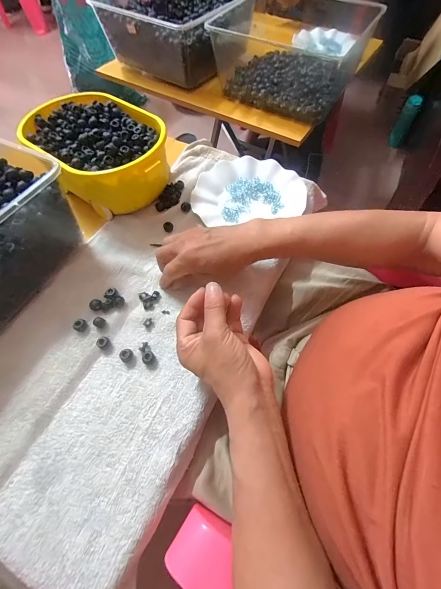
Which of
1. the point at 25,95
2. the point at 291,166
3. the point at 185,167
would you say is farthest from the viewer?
the point at 25,95

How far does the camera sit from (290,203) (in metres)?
0.468

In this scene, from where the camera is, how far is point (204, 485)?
1.145ft

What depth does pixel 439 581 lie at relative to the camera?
166 millimetres

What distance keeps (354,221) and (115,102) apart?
0.436 metres

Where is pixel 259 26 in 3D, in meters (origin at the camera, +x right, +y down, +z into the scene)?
(0.124, -0.856, 0.847)

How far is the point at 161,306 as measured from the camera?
0.412m

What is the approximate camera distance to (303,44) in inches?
30.66

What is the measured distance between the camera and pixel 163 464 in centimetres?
33.1

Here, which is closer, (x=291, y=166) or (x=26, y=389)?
(x=26, y=389)

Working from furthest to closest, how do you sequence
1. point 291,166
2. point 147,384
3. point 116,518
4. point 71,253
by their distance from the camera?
point 291,166 → point 71,253 → point 147,384 → point 116,518

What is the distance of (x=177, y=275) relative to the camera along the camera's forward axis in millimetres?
378

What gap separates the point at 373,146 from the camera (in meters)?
1.272

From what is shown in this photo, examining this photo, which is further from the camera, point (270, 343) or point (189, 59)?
point (189, 59)

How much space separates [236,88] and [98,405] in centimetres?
69.3

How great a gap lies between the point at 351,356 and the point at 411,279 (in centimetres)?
15.3

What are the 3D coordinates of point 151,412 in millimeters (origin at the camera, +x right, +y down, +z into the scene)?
(-75, 129, 354)

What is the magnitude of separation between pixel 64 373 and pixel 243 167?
1.366 ft

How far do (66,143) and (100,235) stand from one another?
5.96 inches

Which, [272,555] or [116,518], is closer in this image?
[272,555]

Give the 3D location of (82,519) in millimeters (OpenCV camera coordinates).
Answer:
(-129, 210, 317)

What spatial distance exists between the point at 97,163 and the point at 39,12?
245.2 cm

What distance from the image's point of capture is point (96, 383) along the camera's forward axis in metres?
0.374
